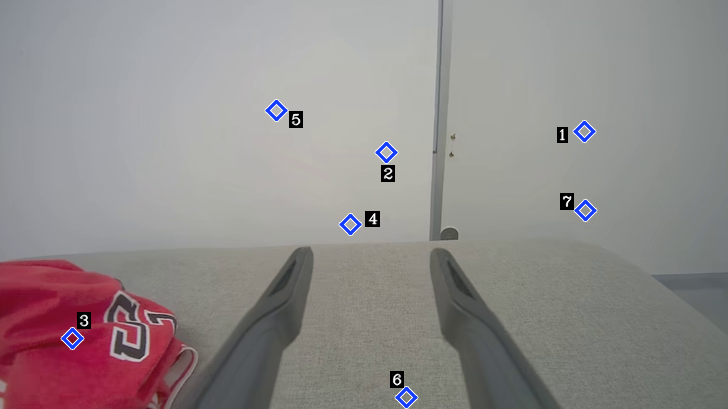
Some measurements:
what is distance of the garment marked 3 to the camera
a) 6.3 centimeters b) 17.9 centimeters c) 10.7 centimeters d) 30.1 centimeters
b) 17.9 centimeters
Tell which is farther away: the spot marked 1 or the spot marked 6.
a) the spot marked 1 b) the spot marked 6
a) the spot marked 1
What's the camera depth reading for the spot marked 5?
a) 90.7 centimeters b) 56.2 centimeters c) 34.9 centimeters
b) 56.2 centimeters
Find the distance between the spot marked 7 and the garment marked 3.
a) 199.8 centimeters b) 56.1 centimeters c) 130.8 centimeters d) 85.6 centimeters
d) 85.6 centimeters
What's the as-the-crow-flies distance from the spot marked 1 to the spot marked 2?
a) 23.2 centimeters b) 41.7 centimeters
b) 41.7 centimeters
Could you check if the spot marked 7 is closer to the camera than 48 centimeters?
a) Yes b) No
b) No
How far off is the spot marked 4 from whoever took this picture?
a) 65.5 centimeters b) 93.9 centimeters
a) 65.5 centimeters
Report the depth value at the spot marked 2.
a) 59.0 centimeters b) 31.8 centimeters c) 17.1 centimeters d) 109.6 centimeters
a) 59.0 centimeters
